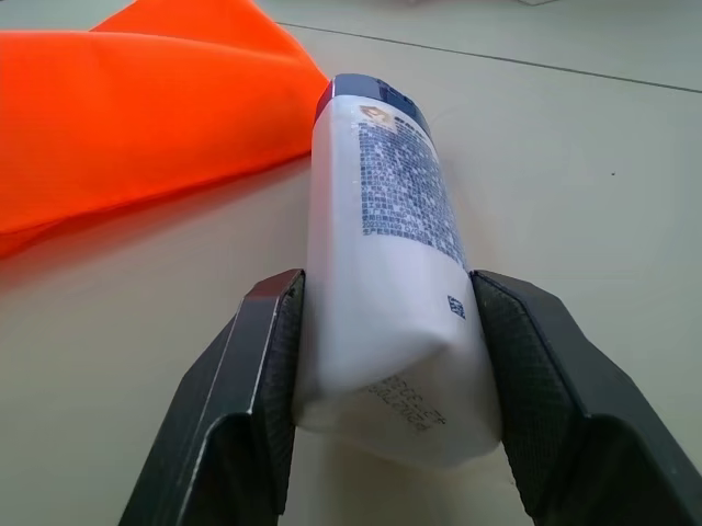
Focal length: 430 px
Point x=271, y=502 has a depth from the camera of 2.6 inches.
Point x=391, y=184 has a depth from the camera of 3.8 inches.
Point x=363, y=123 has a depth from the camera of 4.7 inches.
